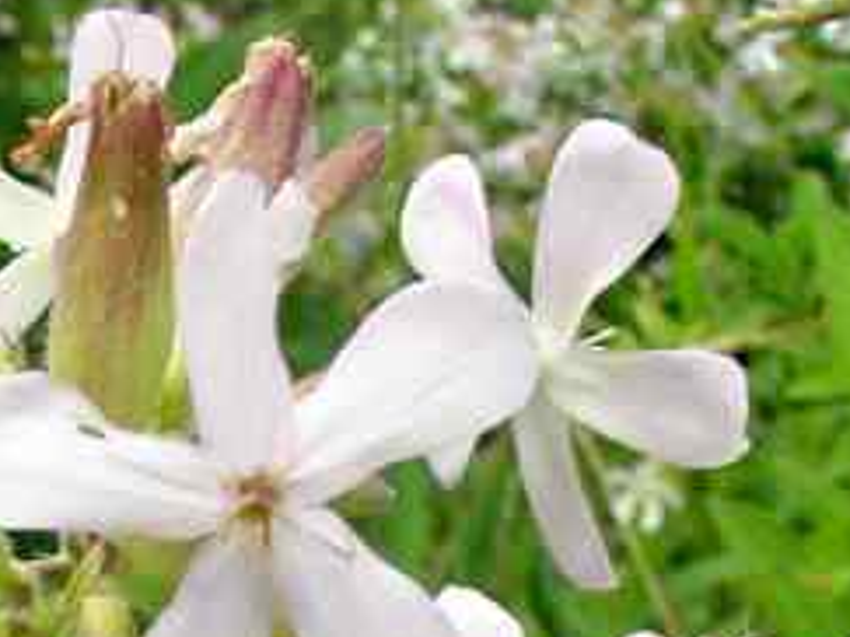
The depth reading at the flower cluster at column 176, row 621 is 17.3 cm.
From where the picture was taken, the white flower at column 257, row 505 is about 17.6 cm away.
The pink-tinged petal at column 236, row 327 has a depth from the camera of 17.3 cm.
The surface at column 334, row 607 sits 17.5 cm from the camera.
